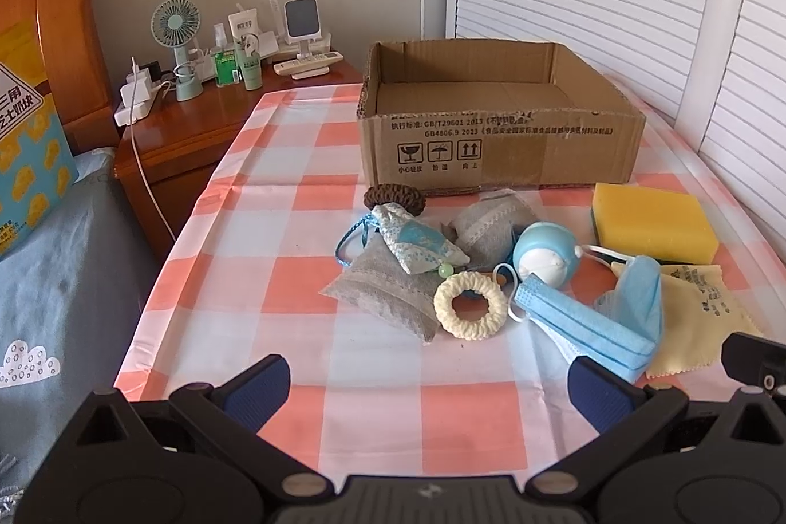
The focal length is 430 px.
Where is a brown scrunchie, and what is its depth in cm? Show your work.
Pixel: (404, 194)
Opposite edges: (364, 194), (424, 202)
Span in the image = √((424 − 364)² + (202 − 194)²) = 61 px
True span ≈ 4.7 cm
Distance = focal length × true span / span in the image = 430 × 4.7 / 61 = 33.1 cm
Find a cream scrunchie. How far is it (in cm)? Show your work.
Pixel: (486, 327)
Opposite edges: (451, 275), (489, 336)
Span in the image = √((489 − 451)² + (336 − 275)²) = 72 px
True span ≈ 4.5 cm
Distance = focal length × true span / span in the image = 430 × 4.5 / 72 = 26.9 cm
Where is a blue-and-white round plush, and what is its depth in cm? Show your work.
Pixel: (547, 249)
Opposite edges: (514, 246), (578, 260)
Span in the image = √((578 − 514)² + (260 − 246)²) = 66 px
True span ≈ 4.4 cm
Distance = focal length × true span / span in the image = 430 × 4.4 / 66 = 28.7 cm
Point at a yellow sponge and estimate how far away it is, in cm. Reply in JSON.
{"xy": [664, 226], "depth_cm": 29.9}
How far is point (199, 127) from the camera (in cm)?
61.0
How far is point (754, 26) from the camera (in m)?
0.34
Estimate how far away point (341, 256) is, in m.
0.32
